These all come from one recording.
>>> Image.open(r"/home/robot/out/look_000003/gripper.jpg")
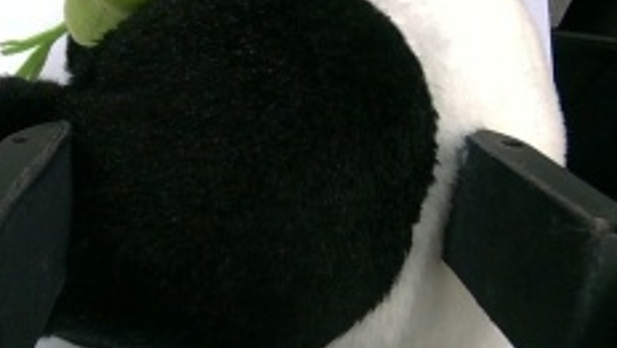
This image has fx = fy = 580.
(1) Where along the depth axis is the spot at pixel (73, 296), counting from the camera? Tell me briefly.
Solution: It's roughly 0.089 meters from the lens.
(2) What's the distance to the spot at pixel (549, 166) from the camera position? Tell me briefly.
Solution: Looks like 0.089 meters.
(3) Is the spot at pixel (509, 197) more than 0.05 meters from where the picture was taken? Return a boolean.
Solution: True
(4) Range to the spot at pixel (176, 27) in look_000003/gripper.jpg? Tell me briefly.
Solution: 0.105 meters or so.
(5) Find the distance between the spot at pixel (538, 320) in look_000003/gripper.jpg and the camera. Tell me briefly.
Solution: 0.084 meters or so.
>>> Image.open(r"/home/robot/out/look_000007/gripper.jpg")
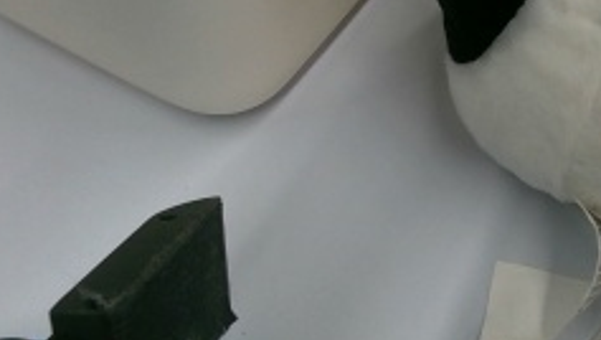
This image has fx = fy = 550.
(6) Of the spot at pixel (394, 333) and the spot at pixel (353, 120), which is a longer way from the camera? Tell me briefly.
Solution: The spot at pixel (353, 120), it's more distant.
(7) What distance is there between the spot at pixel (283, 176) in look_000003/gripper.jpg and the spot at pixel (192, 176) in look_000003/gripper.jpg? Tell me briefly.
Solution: roughly 0.016 meters
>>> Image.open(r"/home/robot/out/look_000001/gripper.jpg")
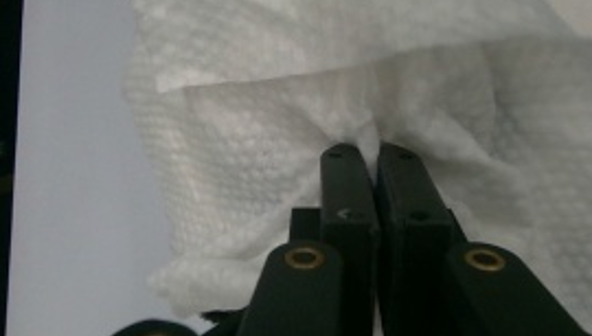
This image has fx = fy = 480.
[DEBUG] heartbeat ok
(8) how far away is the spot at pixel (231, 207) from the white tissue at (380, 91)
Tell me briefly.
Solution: 0.047 meters or so.
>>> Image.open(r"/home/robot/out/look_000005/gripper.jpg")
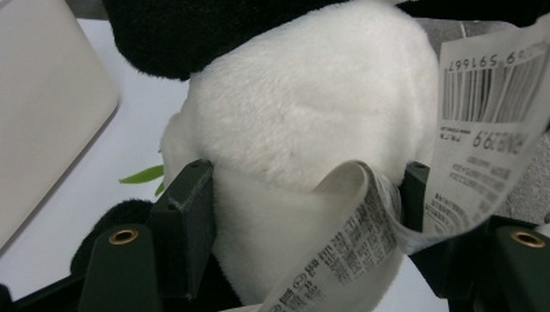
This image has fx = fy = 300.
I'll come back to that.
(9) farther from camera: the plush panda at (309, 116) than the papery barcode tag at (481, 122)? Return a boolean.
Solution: True
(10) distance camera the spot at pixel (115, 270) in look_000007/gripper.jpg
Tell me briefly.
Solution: Estimated at 0.078 meters.
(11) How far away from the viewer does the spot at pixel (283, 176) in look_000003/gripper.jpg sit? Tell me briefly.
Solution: Roughly 0.106 meters from the viewpoint.
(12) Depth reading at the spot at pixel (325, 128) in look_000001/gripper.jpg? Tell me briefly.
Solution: That's 0.101 meters.
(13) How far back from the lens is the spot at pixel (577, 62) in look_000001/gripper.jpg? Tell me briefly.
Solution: Approximately 0.085 meters.
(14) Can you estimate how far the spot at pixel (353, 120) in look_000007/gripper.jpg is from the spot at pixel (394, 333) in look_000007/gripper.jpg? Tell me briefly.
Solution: Estimated: 0.087 meters.
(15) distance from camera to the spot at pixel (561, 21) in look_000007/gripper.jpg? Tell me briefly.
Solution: I'd say 0.134 meters.
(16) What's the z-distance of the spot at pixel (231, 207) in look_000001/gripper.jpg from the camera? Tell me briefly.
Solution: The depth is 0.118 meters.
